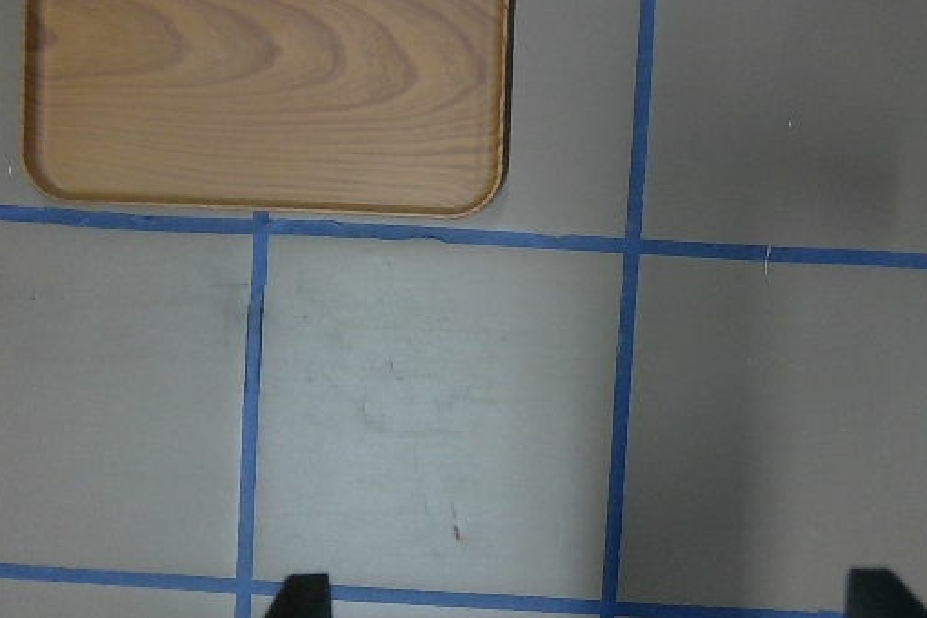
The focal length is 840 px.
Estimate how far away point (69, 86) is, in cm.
53.9
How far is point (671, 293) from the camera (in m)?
0.543
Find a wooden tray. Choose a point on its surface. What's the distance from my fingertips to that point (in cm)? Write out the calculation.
Where the fingertips would meet: pixel (582, 590), depth ≈ 16.0 cm
Wooden tray: pixel (268, 37), depth ≈ 53.7 cm
Ahead = object depth - fingertip depth = 53.7 - 16.0 = 37.7 cm
Right of the fingertips ≈ -17.3 cm
Down from the fingertips ≈ -21.6 cm
Distance = sqrt(ahead^2 + right^2 + down^2) = sqrt(37.7^2 + (-17.3)^2 + (-21.6)^2) = 46.8 cm
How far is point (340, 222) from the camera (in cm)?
54.3
